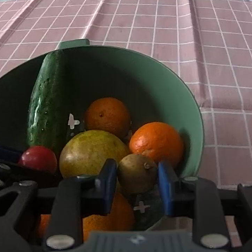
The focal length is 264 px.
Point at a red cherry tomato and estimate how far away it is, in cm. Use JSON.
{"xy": [38, 159], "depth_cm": 16.6}
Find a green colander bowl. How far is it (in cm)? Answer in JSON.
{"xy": [162, 78], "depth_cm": 22.6}
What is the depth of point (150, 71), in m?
0.24
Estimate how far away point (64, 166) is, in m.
0.19
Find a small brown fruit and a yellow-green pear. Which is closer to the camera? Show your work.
Small brown fruit: at (137, 172), depth ≈ 13.2 cm
Yellow-green pear: at (93, 153), depth ≈ 18.6 cm
Compare the depths: 13.2 < 18.6
Closer to the camera: small brown fruit
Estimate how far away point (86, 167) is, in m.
0.18
